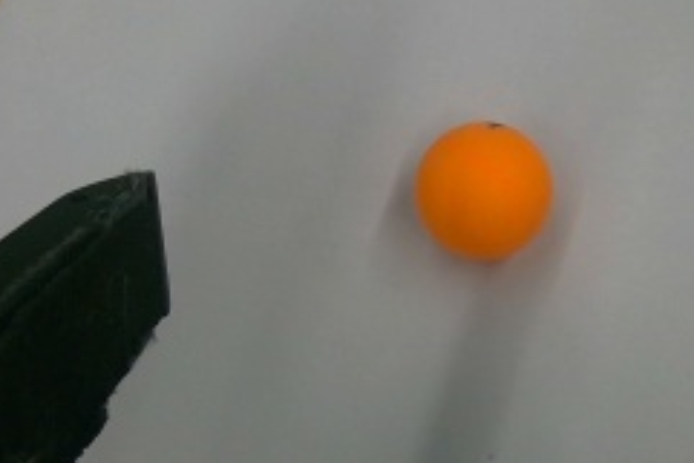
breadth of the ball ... 4.0 centimetres
